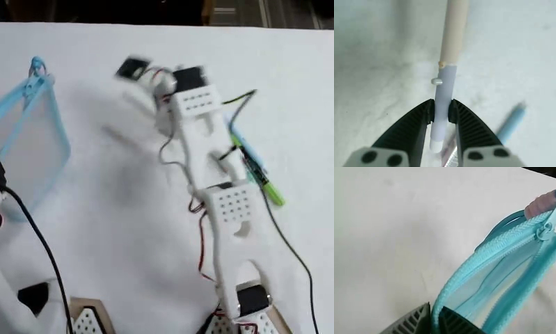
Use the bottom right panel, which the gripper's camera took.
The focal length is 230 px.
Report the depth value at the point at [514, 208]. 422 millimetres
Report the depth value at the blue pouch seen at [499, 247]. 145 millimetres
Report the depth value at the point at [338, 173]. 442 millimetres
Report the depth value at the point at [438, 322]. 127 millimetres
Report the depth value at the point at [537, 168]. 1063 millimetres
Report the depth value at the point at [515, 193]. 437 millimetres
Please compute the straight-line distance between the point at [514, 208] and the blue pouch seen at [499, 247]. 301 millimetres
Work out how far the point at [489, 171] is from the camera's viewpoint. 458 millimetres
